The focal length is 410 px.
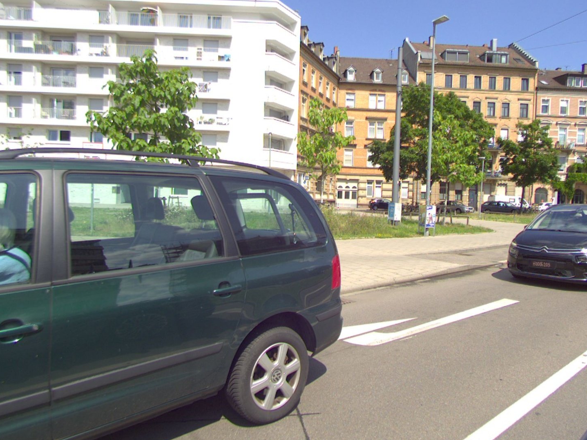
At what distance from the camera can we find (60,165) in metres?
2.09

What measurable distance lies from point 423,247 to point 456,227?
28.4ft

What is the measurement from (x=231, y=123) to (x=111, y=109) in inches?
951

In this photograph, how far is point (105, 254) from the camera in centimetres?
364

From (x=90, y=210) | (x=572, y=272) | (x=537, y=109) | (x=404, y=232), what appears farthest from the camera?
(x=537, y=109)

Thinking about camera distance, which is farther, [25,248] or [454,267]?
[454,267]

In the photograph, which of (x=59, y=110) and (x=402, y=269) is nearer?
(x=402, y=269)

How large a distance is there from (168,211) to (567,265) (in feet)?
24.5

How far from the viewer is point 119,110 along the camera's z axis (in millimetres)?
13367

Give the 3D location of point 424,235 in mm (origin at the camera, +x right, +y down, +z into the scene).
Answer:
(5258, 603, 16312)

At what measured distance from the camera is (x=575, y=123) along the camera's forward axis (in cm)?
5339

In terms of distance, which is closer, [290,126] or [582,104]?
[290,126]

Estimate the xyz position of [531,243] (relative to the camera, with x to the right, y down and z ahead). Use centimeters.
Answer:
(473, 44, 807)

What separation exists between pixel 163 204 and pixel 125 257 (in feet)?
1.97

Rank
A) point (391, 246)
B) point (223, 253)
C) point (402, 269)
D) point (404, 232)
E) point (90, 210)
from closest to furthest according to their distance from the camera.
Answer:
1. point (90, 210)
2. point (223, 253)
3. point (402, 269)
4. point (391, 246)
5. point (404, 232)

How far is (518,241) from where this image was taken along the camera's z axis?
27.7 ft

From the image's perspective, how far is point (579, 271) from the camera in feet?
25.0

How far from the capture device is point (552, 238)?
7.74 metres

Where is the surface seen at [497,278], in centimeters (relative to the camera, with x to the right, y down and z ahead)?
(431, 118, 860)

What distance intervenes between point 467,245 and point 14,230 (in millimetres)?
14125

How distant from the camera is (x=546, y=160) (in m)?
35.5

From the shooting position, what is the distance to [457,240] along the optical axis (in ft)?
50.1

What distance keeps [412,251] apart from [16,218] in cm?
1109
